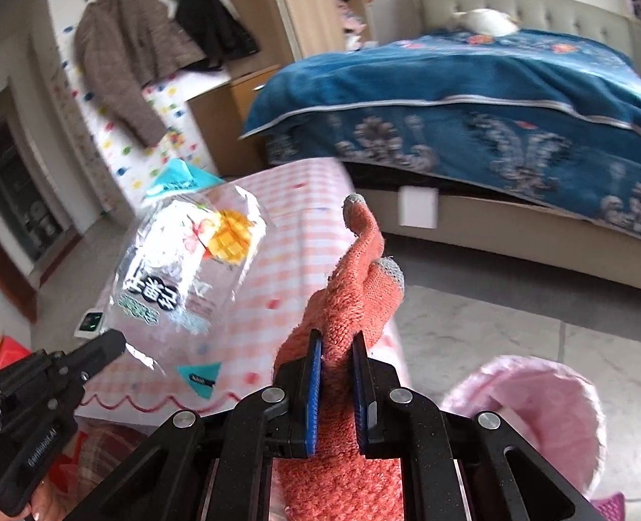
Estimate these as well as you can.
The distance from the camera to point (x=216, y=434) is 6.5 centimetres.
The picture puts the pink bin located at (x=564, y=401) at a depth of 25.9 centimetres.
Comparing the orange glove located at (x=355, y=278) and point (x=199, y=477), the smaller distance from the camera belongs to point (x=199, y=477).
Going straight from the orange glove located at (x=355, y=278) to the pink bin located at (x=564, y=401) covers 40.6 centimetres.
